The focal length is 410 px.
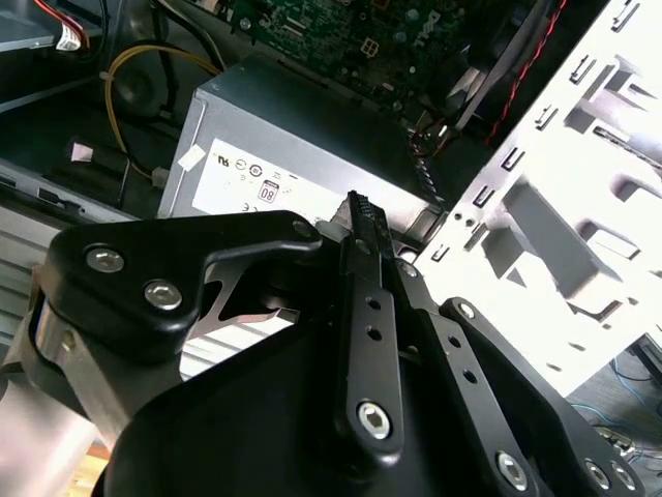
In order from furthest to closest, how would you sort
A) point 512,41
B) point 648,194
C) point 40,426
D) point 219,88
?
1. point 40,426
2. point 648,194
3. point 219,88
4. point 512,41

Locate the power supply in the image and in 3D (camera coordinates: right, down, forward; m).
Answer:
(290, 155), at (-0.020, -0.045, 0.208)

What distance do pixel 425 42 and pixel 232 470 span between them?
1.047 feet

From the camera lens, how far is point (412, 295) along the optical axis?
0.366 feet

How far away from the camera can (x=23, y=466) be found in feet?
1.25

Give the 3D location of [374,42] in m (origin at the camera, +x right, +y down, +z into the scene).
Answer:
(0.033, -0.148, 0.298)

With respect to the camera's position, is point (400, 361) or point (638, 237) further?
point (638, 237)

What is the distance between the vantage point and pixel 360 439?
0.06 meters

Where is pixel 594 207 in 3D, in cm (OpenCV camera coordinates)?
(24.7, -3.5, 37.9)

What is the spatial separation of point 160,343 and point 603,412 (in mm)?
2262

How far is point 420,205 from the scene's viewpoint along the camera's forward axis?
21.9 cm

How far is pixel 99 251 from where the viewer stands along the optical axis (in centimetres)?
7.8

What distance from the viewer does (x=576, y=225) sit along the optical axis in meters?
0.39

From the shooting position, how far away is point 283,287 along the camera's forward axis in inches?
4.45

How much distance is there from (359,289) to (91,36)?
0.31m

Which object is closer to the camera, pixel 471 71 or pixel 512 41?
pixel 512 41

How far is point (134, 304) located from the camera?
0.230ft
